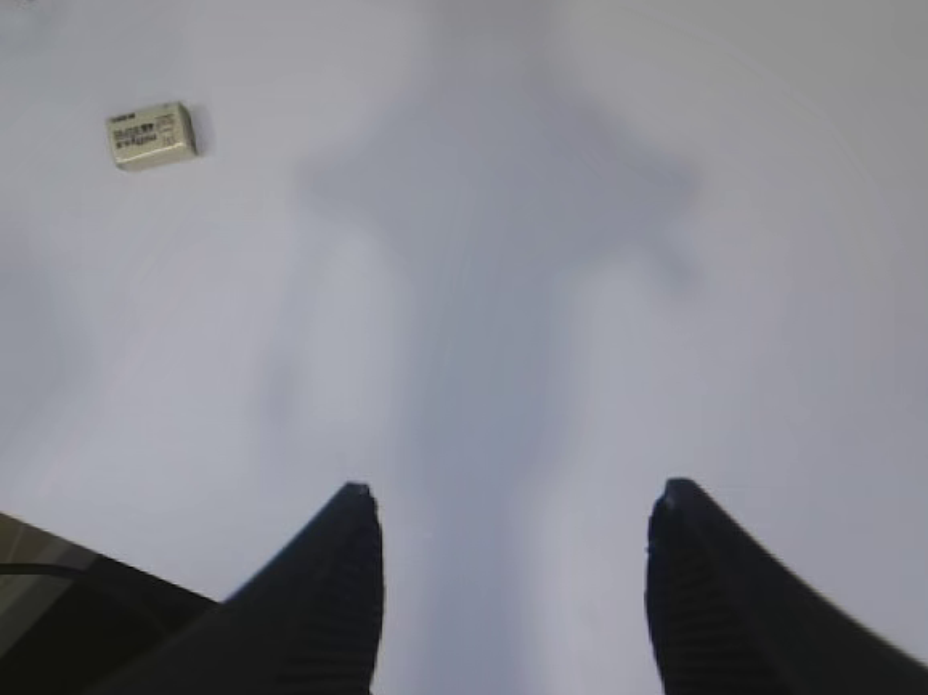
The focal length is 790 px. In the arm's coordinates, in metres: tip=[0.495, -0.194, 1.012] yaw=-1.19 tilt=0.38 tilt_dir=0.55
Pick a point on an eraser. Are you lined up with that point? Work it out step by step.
Eraser: pixel (153, 137)
Going straight down, the gripper lands at: (532, 371)
Offset right in the image ≈ -0.163 m
Offset up in the image ≈ 0.100 m
Image right, in the arm's axes = (cos(yaw), sin(yaw)) = (cos(-1.19), sin(-1.19)) = (0.372, -0.928)
Image up, in the arm's axes = (-sin(yaw), cos(yaw)) = (0.928, 0.372)
Move = offset right · image right + offset up · image up = -0.163 · (0.372, -0.928) + 0.100 · (0.928, 0.372) = (0.032, 0.188) m
Goal = tip + move = (0.495, -0.194) + (0.032, 0.188) = (0.527, -0.006) m
Distance to move = √(0.032² + 0.188²) = 0.191 m
Lined up (within 0.02 m)? 0.191 ≥ 0.02, so no
